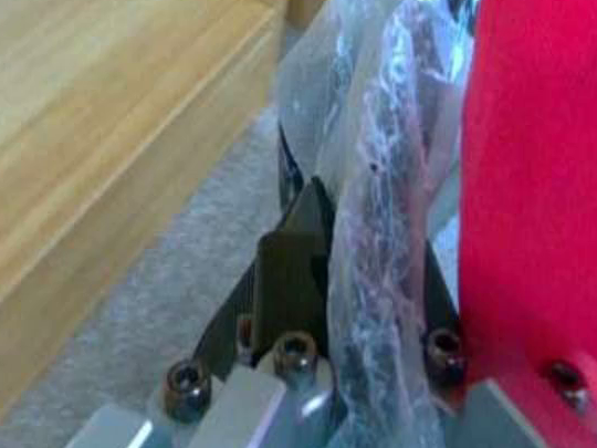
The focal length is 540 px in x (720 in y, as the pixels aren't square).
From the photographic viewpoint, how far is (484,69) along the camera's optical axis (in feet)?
0.29

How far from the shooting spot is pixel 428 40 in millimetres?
127

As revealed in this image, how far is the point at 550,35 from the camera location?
3.15 inches

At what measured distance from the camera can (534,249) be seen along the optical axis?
0.290 ft

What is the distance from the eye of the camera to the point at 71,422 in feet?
1.11

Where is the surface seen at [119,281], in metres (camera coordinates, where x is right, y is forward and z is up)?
(-0.129, 0.387, -0.031)

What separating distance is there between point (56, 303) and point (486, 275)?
0.29 m

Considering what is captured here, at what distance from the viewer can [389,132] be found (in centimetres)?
11.8

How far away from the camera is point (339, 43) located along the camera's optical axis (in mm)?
159

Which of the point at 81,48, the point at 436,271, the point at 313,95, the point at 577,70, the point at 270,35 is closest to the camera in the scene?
the point at 577,70

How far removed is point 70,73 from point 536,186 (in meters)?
0.33

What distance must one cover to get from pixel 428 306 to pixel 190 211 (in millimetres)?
338

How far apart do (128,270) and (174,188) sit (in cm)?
5.6

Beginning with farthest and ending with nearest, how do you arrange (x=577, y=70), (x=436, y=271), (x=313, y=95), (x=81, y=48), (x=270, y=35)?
(x=270, y=35), (x=81, y=48), (x=313, y=95), (x=436, y=271), (x=577, y=70)

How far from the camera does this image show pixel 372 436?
101mm

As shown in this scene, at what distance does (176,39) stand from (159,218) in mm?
98

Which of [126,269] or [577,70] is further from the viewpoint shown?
[126,269]

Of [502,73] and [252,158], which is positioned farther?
[252,158]

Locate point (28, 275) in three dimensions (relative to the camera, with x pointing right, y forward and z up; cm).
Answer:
(-14.6, 28.6, -2.1)

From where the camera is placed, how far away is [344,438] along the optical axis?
10.2cm

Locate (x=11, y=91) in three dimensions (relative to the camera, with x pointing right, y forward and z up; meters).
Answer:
(-0.179, 0.330, 0.062)

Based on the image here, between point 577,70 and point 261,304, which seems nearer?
point 577,70

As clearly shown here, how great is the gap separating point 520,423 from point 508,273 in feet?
0.07
